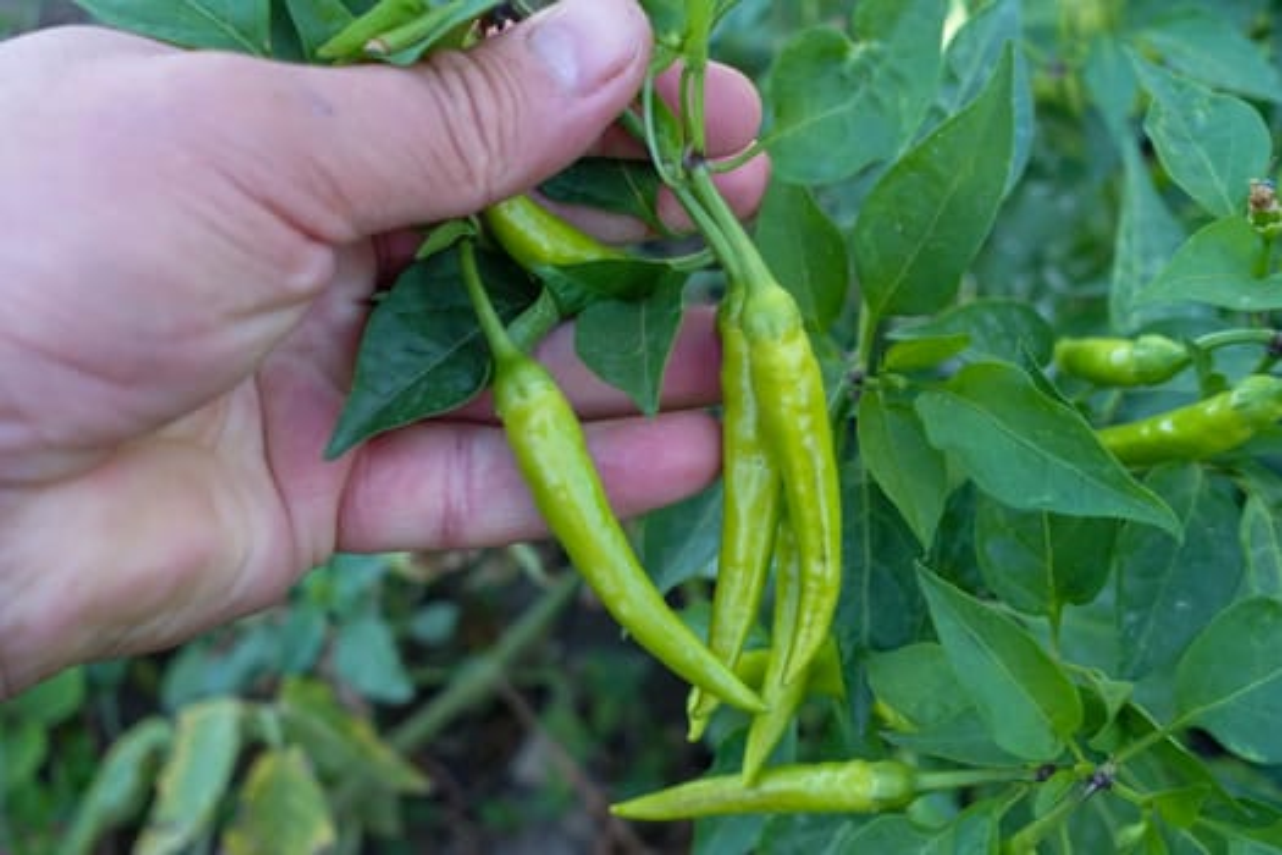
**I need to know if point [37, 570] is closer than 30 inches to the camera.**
Yes

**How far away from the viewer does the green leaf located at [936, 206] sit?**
Approx. 11.2 inches

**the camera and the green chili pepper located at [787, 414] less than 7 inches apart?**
No

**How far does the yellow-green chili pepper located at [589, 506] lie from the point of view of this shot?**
Approx. 12.0 inches

